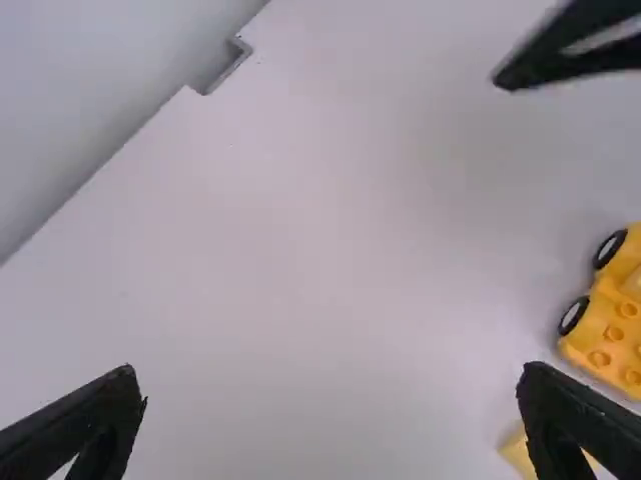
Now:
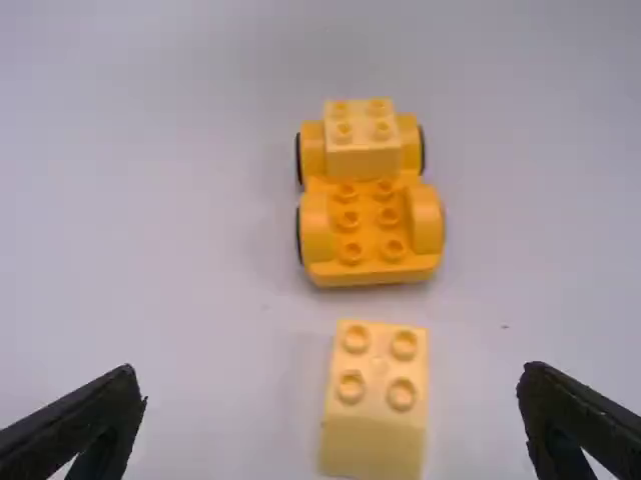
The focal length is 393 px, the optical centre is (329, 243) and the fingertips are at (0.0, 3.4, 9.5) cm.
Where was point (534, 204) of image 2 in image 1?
out of view
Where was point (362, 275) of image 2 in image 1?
[599, 376]
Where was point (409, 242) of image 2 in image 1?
out of view
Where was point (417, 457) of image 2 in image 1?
out of view
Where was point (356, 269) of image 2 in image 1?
[597, 370]
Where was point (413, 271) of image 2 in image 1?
[631, 395]
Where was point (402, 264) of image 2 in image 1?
[629, 387]
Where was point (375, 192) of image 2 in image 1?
out of view
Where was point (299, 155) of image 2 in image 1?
[612, 253]
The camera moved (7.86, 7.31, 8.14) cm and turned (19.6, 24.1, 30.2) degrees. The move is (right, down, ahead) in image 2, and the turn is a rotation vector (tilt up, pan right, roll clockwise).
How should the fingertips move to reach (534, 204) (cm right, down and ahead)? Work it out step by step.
Match in image 1: out of view, so can't triangulate
Depth ≈ 19.1 cm
Right of the camera = (x - centre x) × depth / focal length = (534 - 329) × 19.1 / 393 = 10.0 cm
Down from the camera = (y - centre y) × depth / focal length = (204 - 243) × 19.1 / 393 = -1.9 cm
Offset = (right, down, depth) - fingertips = (10.0, -1.9, 19.1) - (0.0, 3.4, 9.5) = (10.0, -5.3, 9.6) cm
Between the fingers? no
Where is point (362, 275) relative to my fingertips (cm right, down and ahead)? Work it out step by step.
Match in image 1: (599, 376)
Lens distortion: small
Without the rotation = (599, 376) rotated by (-19.6, -24.1, -30.2) degrees = (480, 388)
Disparity in x = 480 - 362 = 118 px
Pixels from centre = 480 - 329 = 151 px
Depth = (focal length × move right - pixels from centre × move ahead) / disparity = (393 × 7.86 - 151 × 8.14) / 118 = (3088.98 - 1229.14) / 118 = 1859.84 / 118 = 15.8 cm
Right of the camera = (x - centre x) × depth / focal length = (362 - 329) × 15.8 / 393 = 1.3 cm
Down from the camera = (y - centre y) × depth / focal length = (275 - 243) × 15.8 / 393 = 1.3 cm
Offset = (right, down, depth) - fingertips = (1.3, 1.3, 15.8) - (0.0, 3.4, 9.5) = (1.3, -2.1, 6.3) cm
Between the fingers? no
